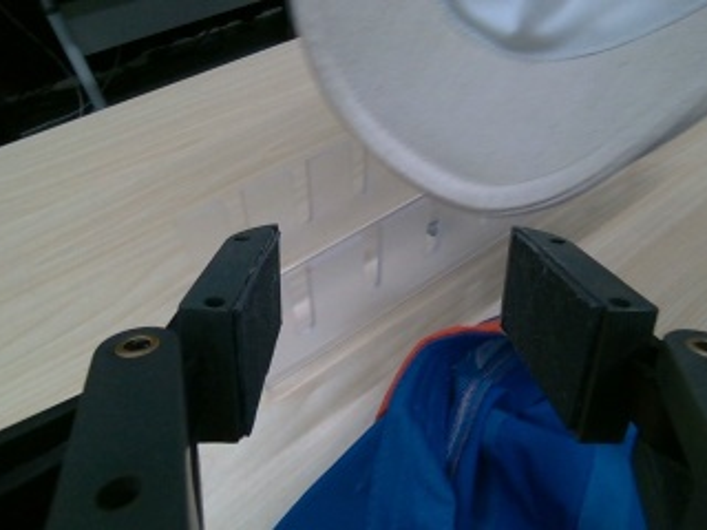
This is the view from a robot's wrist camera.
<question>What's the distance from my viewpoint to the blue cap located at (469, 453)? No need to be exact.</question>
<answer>approximately 7 inches</answer>
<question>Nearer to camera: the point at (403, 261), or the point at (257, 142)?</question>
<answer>the point at (403, 261)</answer>
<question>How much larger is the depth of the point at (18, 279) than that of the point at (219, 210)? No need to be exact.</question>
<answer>approximately 3 inches</answer>
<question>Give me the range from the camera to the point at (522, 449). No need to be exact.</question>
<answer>approximately 7 inches</answer>
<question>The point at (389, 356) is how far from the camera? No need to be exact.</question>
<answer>approximately 10 inches</answer>
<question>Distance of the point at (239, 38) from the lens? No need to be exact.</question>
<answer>approximately 77 inches</answer>
